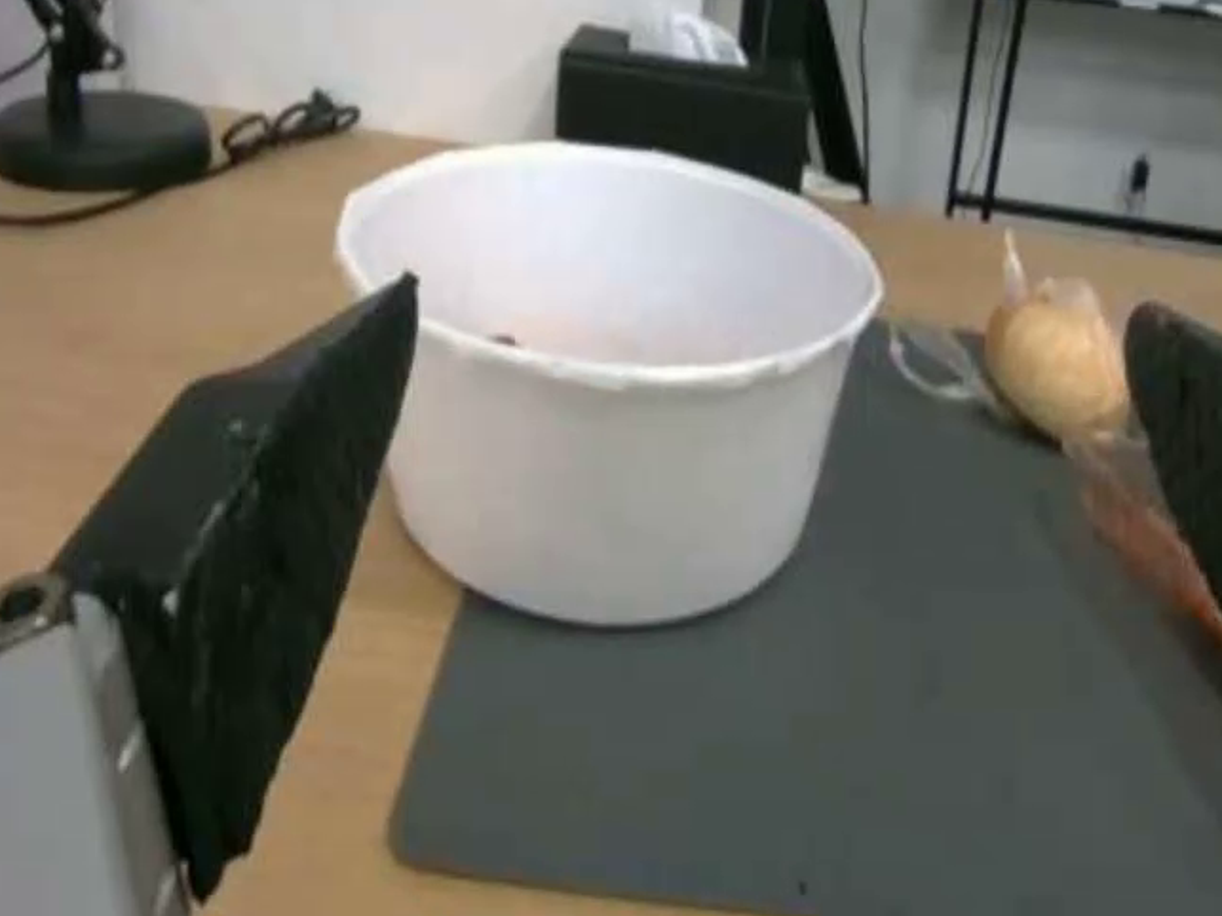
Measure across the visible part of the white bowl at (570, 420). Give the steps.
Real size ≈ 22.0 cm
Endpoints: (523, 613), (638, 150)
Size in pixels = sqrt((638 - 523)^2 + (613 - 150)^2) = 477 px
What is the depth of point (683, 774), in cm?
30.2
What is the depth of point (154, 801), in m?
0.075
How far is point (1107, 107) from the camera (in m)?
3.097
